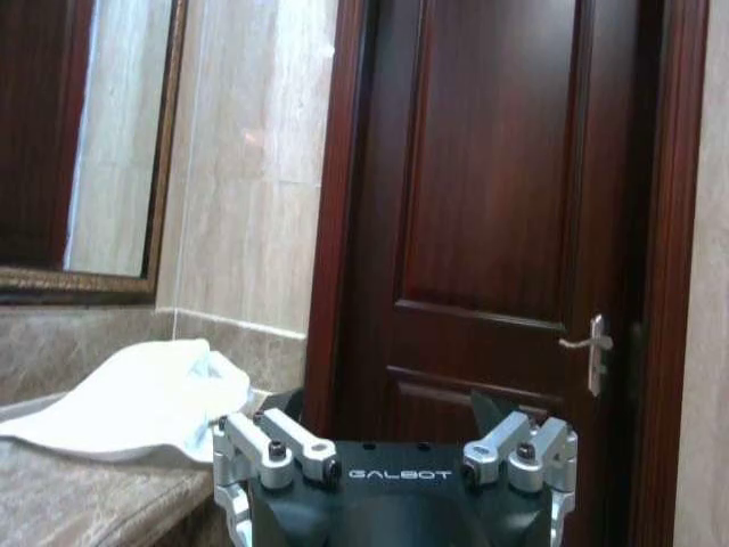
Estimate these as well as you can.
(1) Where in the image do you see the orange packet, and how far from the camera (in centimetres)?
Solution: no orange packet in view
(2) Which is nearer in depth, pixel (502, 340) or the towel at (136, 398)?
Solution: towel at (136, 398)
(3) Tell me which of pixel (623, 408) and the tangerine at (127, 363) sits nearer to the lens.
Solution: no tangerine in this image
